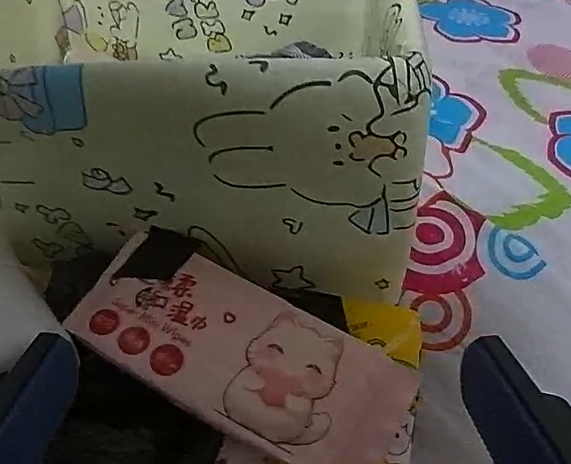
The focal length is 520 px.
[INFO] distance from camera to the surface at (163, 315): 133 millimeters
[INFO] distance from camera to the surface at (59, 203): 148 millimeters
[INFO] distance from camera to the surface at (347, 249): 146 millimeters
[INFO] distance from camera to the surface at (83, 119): 122 millimeters
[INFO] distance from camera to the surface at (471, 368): 110 millimeters
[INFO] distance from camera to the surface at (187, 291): 138 millimeters
